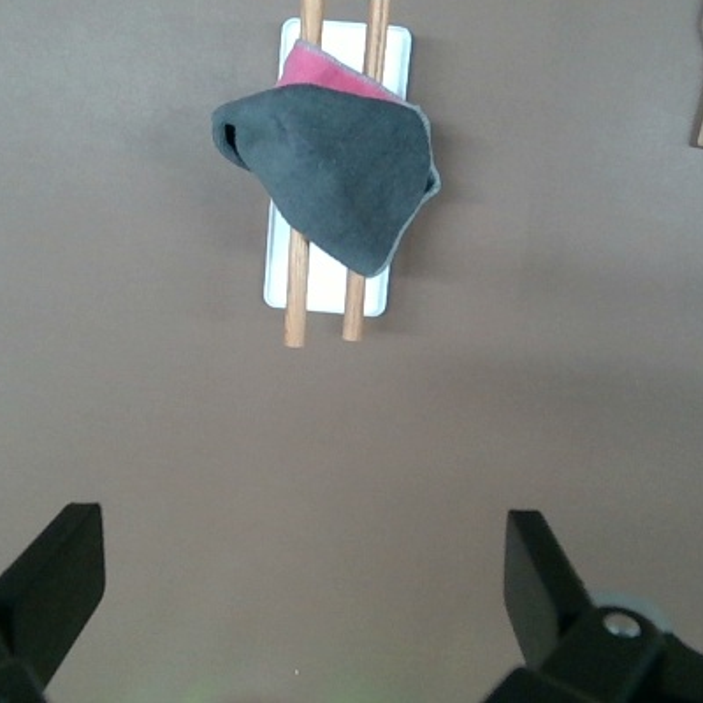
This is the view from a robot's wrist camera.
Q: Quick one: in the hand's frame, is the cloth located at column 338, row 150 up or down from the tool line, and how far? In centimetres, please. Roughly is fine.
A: Up by 13 cm.
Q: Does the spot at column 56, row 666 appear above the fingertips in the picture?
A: No.
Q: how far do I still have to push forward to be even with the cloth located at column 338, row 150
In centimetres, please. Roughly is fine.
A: 28 cm.
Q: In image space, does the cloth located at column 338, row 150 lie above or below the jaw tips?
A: Above.
